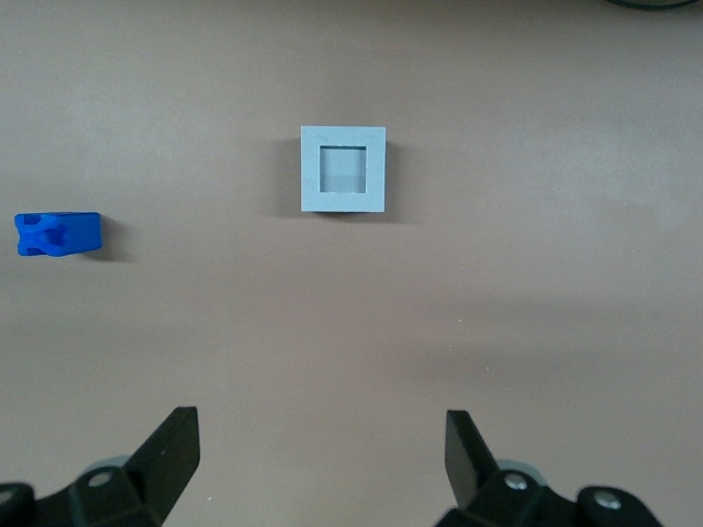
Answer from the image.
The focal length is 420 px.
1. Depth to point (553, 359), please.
Estimated at 57.5 centimetres.
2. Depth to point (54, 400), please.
Estimated at 55.9 centimetres.
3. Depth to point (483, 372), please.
Estimated at 57.5 centimetres.
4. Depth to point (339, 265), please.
Estimated at 54.8 centimetres.
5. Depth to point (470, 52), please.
Estimated at 51.5 centimetres.
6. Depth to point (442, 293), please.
Estimated at 55.8 centimetres.
